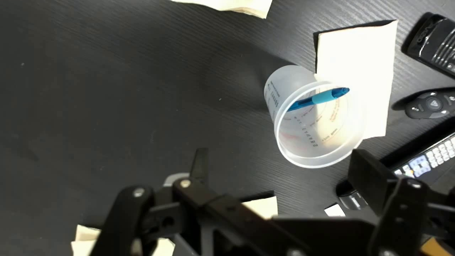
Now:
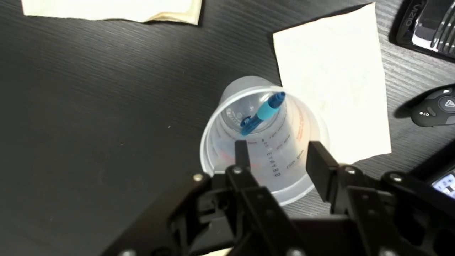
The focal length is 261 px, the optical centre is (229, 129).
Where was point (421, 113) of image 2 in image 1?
[413, 108]
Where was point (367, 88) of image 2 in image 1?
[378, 85]
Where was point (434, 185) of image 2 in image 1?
[410, 162]
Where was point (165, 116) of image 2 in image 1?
[218, 90]
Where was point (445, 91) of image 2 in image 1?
[432, 93]
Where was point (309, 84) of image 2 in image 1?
[337, 77]
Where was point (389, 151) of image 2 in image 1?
[383, 135]
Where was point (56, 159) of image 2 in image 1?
[116, 117]
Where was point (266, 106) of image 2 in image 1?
[328, 96]
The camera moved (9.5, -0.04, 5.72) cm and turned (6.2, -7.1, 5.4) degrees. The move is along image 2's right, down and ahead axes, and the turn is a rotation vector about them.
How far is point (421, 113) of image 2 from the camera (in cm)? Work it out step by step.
Match in image 1: (413, 108)
Lens distortion: small
Without the rotation = (413, 108) rotated by (-6.2, 7.1, -5.4) degrees = (463, 115)
Disparity in x = 463 − 421 = 42 px
Pixels from centre = 463 − 229 = 234 px
Depth = (focal length × move right − pixels from centre × move ahead) ÷ disparity = (261 × 9.5 − 234 × 5.72) ÷ 42 = (2479.5 − 1338.48) ÷ 42 = 1141.02 ÷ 42 = 27.2 cm
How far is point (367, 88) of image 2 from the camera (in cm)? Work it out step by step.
Match in image 1: (378, 85)
Lens distortion: small
Without the rotation = (378, 85) rotated by (-6.2, 7.1, -5.4) degrees = (417, 95)
Disparity in x = 417 − 367 = 50 px
Pixels from centre = 417 − 229 = 188 px
Depth = (focal length × move right − pixels from centre × move ahead) ÷ disparity = (261 × 9.5 − 188 × 5.72) ÷ 50 = (2479.5 − 1075.36) ÷ 50 = 1404.14 ÷ 50 = 28.1 cm
